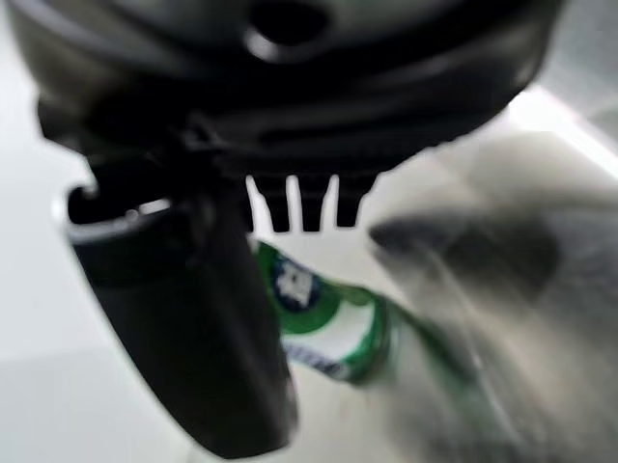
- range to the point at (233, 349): 6.5cm
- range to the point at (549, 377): 12.6cm
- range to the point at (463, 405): 14.0cm
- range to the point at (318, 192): 13.5cm
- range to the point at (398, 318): 16.0cm
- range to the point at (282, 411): 8.1cm
